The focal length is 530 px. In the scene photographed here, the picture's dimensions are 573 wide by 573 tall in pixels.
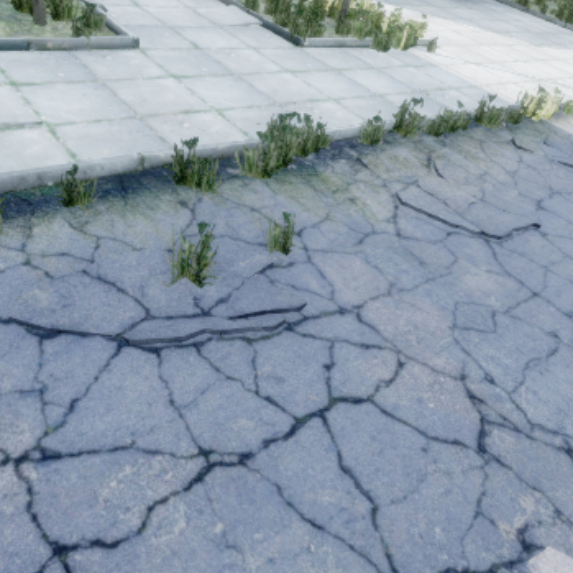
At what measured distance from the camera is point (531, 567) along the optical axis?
2.76 m

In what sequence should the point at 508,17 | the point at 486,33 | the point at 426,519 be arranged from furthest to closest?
1. the point at 508,17
2. the point at 486,33
3. the point at 426,519

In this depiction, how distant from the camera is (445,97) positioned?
880cm

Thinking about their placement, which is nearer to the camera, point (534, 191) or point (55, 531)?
point (55, 531)

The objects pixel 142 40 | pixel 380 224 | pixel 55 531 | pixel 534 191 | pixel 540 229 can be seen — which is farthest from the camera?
pixel 142 40

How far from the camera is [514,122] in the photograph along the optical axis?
27.3 ft

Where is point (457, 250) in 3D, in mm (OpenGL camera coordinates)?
(1642, 349, -5107)

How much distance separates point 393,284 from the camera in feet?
14.6

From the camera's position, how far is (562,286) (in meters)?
5.03

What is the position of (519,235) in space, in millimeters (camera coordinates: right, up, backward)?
(2466, 541, -5625)

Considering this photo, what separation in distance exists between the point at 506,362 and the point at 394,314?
897mm

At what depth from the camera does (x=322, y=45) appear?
9.49 m

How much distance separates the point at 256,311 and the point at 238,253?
663 millimetres

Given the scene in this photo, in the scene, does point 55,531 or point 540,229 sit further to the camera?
point 540,229

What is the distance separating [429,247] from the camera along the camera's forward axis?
198 inches

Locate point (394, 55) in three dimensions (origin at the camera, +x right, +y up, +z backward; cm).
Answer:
(208, 448, -1021)

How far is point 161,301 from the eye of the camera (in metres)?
3.66

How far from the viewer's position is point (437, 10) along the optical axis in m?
14.9

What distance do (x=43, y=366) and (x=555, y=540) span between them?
3064 mm

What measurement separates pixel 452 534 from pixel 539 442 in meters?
1.04

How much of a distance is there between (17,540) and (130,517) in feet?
1.61

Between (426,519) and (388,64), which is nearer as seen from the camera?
(426,519)

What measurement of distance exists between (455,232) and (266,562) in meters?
3.87
